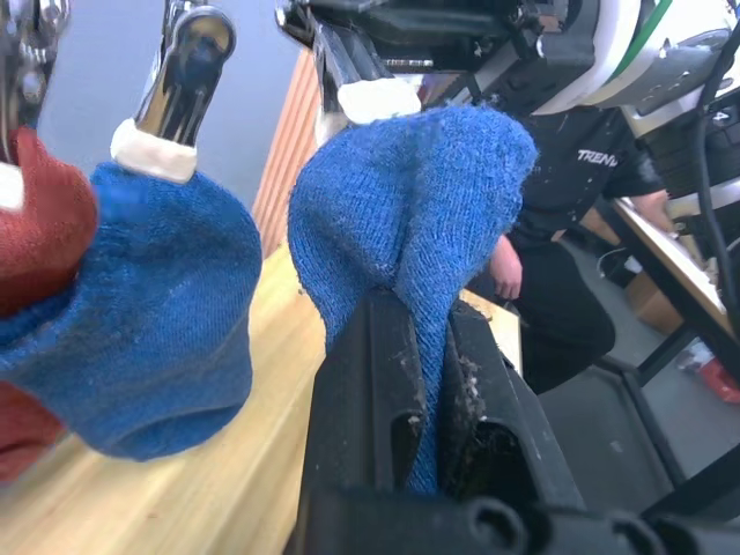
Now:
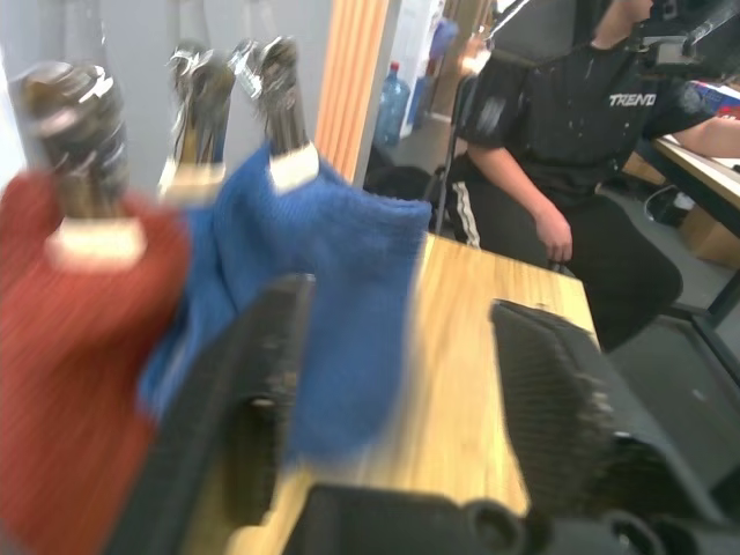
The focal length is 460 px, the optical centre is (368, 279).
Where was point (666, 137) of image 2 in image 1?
[624, 199]
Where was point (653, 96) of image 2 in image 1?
[617, 159]
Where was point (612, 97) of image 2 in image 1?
[580, 152]
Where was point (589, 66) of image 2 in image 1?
[563, 120]
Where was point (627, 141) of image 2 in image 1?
[587, 195]
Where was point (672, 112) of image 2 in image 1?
[631, 177]
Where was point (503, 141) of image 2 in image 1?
hidden
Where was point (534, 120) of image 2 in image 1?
hidden
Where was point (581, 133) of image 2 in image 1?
[546, 180]
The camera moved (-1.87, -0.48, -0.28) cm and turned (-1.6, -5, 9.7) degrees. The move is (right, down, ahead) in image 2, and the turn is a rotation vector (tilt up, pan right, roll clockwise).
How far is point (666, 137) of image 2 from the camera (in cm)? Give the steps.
Same point in image 1: (624, 199)
Lens distortion: small
Corrected for the turn = (624, 199) rotated by (1.6, 5, -9.7) degrees = (661, 133)
Parallax in x = 661 − 666 = -5 px, too small to triangulate
Depth by eye ≈ 97.4 cm
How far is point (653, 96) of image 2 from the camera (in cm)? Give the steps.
Same point in image 1: (617, 159)
Lens distortion: small
Corrected for the turn = (617, 159) rotated by (1.6, 5, -9.7) degrees = (647, 92)
Parallax in x = 647 − 653 = -6 px, too small to triangulate
Depth by eye ≈ 91.3 cm
